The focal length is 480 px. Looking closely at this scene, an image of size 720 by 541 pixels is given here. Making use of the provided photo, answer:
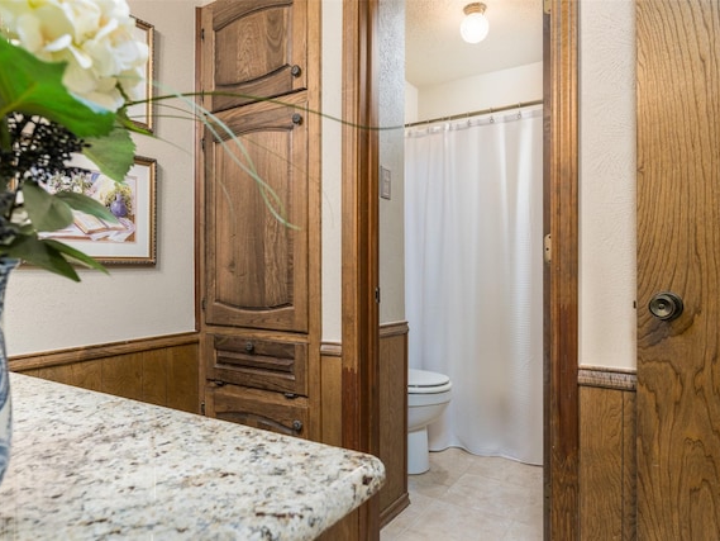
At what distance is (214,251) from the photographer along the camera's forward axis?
2126 millimetres

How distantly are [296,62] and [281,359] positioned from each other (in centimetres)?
116

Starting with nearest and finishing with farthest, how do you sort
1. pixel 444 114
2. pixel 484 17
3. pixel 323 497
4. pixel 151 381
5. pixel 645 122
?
pixel 323 497
pixel 645 122
pixel 151 381
pixel 484 17
pixel 444 114

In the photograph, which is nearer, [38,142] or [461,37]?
[38,142]

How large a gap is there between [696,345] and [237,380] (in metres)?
1.62

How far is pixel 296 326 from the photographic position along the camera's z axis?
1851 millimetres

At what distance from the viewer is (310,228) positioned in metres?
1.81

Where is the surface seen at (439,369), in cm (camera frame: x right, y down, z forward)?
(50, 61, 299)

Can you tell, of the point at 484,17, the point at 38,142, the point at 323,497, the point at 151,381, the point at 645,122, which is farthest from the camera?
the point at 484,17

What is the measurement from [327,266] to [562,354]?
859 mm

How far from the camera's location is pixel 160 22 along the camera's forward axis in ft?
6.72

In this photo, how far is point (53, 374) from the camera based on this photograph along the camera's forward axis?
67.0 inches

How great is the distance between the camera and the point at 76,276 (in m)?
0.44

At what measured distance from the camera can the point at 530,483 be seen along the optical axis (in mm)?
2416

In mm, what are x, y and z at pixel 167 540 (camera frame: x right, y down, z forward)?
(-167, 234, 417)

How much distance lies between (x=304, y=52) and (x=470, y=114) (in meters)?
1.37

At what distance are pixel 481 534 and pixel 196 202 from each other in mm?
1869

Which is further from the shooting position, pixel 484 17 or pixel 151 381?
pixel 484 17

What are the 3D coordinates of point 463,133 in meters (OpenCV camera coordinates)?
(0.63, -0.83, 2.91)

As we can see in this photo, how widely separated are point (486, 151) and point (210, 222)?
165cm

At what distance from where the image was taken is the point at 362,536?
1.70 m

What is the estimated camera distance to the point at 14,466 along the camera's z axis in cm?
56

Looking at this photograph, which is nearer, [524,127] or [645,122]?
[645,122]
